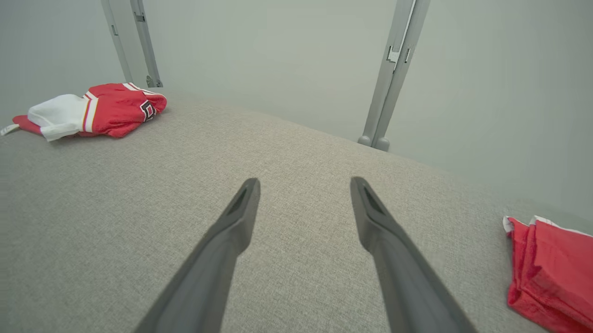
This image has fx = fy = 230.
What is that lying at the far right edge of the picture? It is a folded piece of red fabric with some white along its top edge.
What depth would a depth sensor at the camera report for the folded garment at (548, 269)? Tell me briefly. About 18.7 cm from the camera.
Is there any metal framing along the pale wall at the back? Yes, there is.
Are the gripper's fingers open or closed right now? The gripper is open, with a clear gap between its fingers.
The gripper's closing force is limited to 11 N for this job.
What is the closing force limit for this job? 11 N
